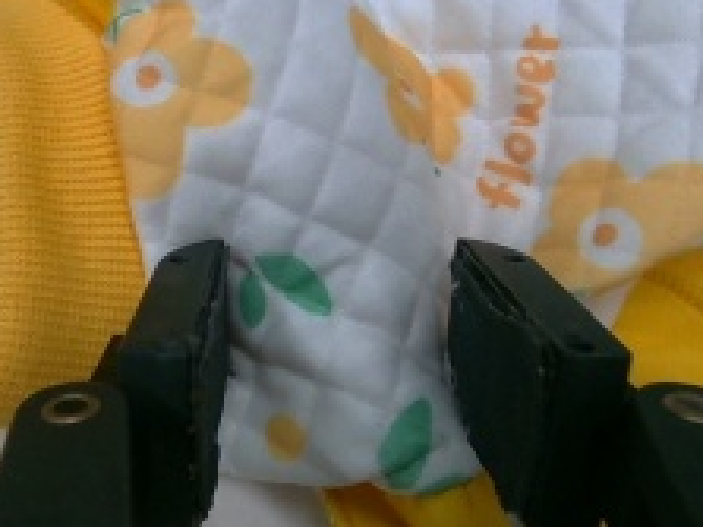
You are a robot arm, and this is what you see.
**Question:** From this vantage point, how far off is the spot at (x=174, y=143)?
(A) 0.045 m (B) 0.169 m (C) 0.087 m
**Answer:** C

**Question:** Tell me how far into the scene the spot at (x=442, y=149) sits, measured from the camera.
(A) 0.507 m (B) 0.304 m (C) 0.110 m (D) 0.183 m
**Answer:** C

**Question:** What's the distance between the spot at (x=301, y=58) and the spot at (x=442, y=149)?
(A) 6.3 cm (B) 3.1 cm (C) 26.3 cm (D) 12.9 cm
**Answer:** B

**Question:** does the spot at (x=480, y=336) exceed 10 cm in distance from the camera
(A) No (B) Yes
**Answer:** A

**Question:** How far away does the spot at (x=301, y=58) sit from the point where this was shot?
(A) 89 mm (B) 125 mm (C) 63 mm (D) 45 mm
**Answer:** A

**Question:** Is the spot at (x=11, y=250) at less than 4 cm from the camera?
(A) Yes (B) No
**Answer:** B

